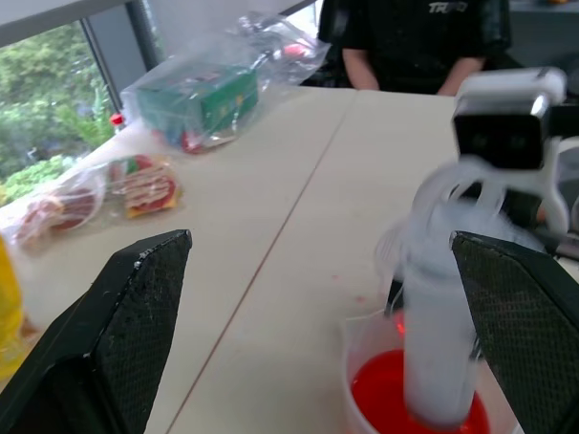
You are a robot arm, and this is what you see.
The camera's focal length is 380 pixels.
Operator: How far away from the viewer does point 433,421 sit? Give it in centimeters.
Robot: 20.2
Operator: Which of point 213,67 or point 108,79 is the shorter distance from the camera?
Robot: point 213,67
Operator: what depth is point 246,261 at
Give it in centimeters.
Robot: 41.3
Operator: Estimate how far from the lens point 241,56 is. Give it in centimeters.
Robot: 68.0
